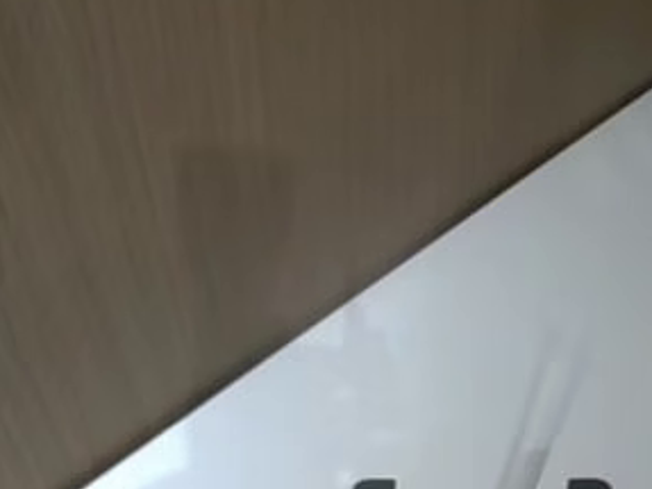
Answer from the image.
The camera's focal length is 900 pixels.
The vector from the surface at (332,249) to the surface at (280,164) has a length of 7.7 cm.
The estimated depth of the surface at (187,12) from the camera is 36.3 cm.
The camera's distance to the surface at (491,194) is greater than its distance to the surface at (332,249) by 10.1 cm.
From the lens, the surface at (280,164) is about 43.9 cm away.
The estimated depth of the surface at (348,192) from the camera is 48.7 cm.
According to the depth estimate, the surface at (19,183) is 34.5 cm from the camera.
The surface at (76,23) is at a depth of 33.2 cm.
